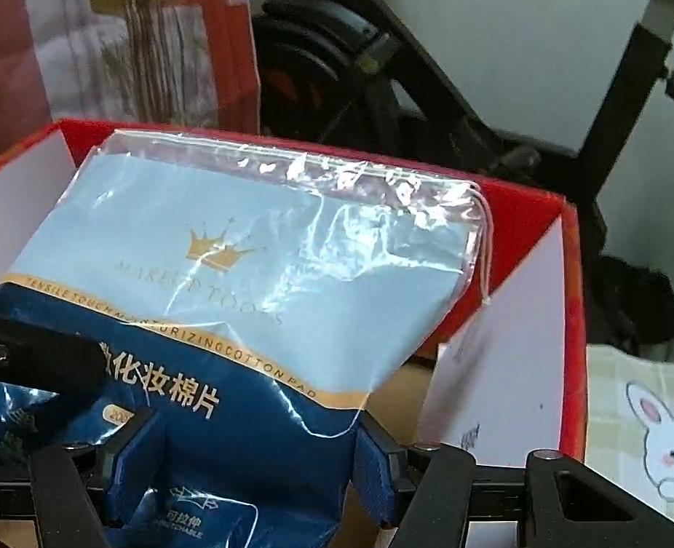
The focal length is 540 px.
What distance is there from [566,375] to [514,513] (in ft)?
0.275

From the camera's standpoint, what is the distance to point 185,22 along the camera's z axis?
2.415ft

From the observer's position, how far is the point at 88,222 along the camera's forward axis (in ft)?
0.583

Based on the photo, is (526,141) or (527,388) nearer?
(527,388)

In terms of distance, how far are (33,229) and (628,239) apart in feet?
3.756

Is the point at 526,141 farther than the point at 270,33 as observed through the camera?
No

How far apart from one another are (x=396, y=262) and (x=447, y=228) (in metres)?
0.022

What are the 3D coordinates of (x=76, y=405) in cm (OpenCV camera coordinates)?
(-7.4, 3.8, 14.0)

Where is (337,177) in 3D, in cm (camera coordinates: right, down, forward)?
(0.0, -3.2, 17.8)

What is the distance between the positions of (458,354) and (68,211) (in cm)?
19.9

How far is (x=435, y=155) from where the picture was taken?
950 millimetres

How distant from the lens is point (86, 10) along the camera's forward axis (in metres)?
0.591

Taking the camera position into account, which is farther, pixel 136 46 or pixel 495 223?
pixel 136 46

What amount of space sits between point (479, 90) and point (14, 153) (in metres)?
0.997

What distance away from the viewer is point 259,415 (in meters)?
0.133

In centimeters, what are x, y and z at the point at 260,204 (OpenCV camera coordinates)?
(-2.4, -2.3, 17.5)

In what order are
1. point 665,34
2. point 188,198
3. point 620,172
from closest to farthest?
1. point 188,198
2. point 665,34
3. point 620,172

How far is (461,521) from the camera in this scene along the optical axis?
0.072 m

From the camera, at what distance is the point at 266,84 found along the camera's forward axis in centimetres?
100.3

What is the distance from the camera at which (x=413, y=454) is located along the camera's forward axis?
10.4 cm

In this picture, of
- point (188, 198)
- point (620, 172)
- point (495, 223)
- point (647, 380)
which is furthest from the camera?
point (620, 172)

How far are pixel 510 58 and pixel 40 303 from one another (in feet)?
3.505

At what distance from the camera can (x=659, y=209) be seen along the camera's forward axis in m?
1.001
